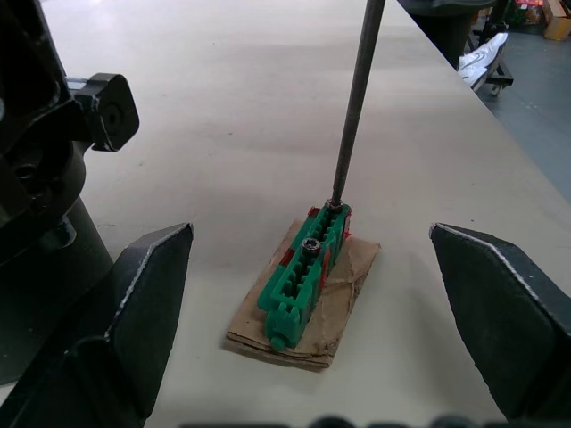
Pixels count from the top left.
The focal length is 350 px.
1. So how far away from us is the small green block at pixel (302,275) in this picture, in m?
0.090 m
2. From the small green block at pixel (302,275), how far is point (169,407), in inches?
1.7 in
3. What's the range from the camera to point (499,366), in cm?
6.9 cm
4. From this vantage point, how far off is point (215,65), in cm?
23.5 cm
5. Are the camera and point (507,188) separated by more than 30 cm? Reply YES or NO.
NO
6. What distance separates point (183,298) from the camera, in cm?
10.0 cm
